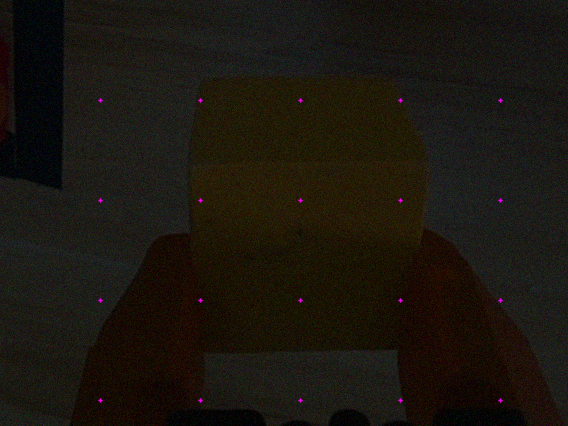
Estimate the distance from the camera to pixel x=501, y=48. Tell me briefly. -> 23.5 centimetres.
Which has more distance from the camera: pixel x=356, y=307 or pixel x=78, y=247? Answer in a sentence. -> That's pixel x=78, y=247.
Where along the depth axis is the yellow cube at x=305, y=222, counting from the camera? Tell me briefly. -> About 12.3 centimetres.
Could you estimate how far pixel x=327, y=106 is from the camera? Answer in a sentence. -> It's about 13.6 centimetres away.
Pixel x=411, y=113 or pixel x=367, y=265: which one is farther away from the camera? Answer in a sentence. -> I'd go with pixel x=411, y=113.
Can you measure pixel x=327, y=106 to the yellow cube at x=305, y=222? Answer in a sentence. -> The distance is about 2.6 centimetres.
